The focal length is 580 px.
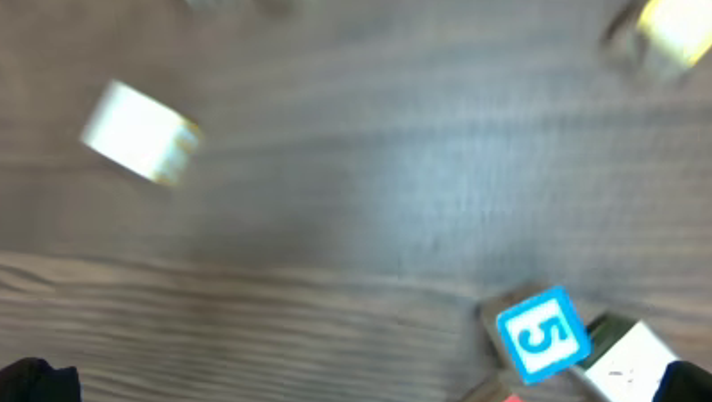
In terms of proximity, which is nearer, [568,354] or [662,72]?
[568,354]

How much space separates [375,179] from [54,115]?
15.3 centimetres

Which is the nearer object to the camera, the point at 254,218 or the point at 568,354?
the point at 568,354

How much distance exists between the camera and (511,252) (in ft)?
0.868

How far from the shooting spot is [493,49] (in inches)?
10.64

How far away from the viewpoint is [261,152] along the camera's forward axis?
0.266 metres

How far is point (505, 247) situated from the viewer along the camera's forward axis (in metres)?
0.265

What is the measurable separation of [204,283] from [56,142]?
0.096m

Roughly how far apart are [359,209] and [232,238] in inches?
2.33

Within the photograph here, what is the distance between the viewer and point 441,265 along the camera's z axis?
10.39 inches

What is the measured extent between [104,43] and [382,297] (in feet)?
0.576

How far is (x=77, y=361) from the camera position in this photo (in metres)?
0.260

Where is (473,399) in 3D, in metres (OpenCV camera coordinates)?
(0.051, 0.085, 0.252)

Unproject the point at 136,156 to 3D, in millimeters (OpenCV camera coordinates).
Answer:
(-90, -18, 235)

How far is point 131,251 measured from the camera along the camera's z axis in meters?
0.263

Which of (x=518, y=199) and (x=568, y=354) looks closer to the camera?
(x=568, y=354)

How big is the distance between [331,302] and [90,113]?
0.142 m

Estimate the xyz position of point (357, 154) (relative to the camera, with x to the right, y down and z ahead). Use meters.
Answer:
(0.001, -0.021, 0.267)

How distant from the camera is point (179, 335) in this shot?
26.1 centimetres

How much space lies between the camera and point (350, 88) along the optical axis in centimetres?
26.8

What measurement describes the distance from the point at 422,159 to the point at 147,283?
0.450ft
